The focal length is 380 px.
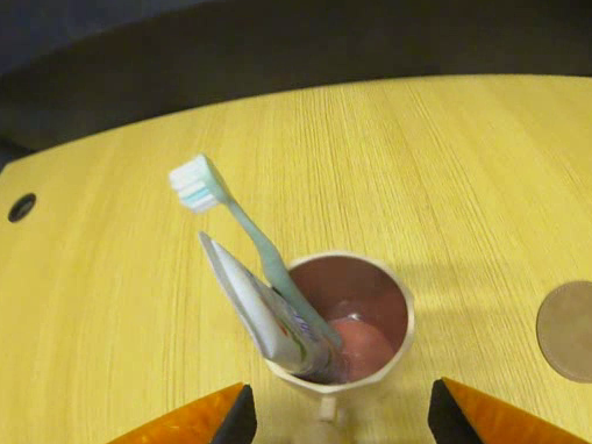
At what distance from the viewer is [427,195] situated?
0.980ft

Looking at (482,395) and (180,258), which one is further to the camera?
(180,258)

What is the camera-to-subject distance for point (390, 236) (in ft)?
0.92

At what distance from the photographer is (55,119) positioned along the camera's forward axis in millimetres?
432

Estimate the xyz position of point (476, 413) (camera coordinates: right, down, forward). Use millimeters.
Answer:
(60, 75, 100)

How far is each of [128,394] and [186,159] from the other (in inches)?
10.61

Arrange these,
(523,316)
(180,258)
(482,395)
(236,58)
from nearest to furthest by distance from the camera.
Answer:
(482,395), (523,316), (180,258), (236,58)

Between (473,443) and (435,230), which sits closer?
(473,443)

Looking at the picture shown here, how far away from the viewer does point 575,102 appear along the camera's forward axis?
0.36m

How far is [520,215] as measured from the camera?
269 millimetres

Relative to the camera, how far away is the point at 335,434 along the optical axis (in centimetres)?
19.1

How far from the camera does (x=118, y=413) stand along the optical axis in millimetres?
217

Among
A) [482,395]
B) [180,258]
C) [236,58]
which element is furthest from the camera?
[236,58]

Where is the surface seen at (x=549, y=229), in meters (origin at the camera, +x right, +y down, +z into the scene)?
(0.207, 0.005, 0.254)

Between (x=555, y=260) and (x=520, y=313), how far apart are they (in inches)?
2.44

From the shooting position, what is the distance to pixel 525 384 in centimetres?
18.4

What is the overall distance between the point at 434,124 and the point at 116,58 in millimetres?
380

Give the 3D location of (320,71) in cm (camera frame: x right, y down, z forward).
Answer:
(2.5, -20.6, 41.5)

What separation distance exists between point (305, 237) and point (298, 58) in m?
0.26

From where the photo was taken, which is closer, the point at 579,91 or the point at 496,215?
the point at 496,215

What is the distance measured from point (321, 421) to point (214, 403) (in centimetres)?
10.6

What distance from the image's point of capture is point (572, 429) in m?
0.15

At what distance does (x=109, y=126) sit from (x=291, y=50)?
273 millimetres
